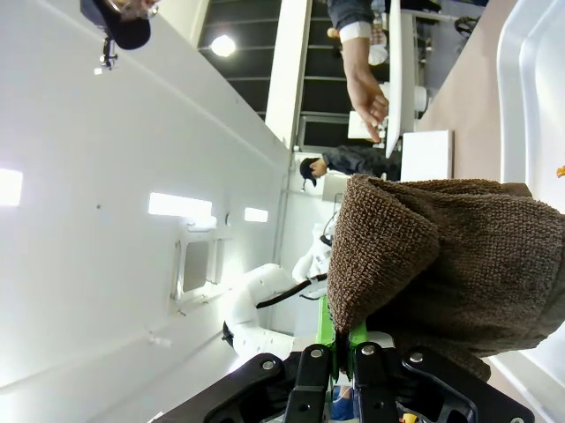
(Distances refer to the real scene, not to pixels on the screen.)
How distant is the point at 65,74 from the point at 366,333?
6.631 feet

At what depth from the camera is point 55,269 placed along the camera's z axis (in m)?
1.550

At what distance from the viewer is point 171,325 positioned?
9.128 ft

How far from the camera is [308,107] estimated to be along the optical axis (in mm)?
5963

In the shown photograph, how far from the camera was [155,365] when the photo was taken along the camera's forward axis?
2.526m

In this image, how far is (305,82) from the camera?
5842 millimetres

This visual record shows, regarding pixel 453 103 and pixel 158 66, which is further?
pixel 158 66

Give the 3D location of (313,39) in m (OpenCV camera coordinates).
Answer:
(0.708, -3.560, 5.589)

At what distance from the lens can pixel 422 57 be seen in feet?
12.897

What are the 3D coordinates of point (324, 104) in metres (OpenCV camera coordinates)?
(0.905, -2.259, 5.909)

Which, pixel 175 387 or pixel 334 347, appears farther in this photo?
pixel 175 387

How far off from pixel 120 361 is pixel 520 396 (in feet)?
8.299

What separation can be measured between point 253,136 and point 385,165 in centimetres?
255.1

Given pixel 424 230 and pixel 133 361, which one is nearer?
pixel 424 230

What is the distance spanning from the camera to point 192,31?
480.8 centimetres

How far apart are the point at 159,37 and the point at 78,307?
6.860 feet

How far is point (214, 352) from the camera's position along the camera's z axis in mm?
3620

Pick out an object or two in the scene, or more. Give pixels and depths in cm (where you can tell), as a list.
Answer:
- brown towel (440, 256)
- metal tray (511, 78): 26.5 cm
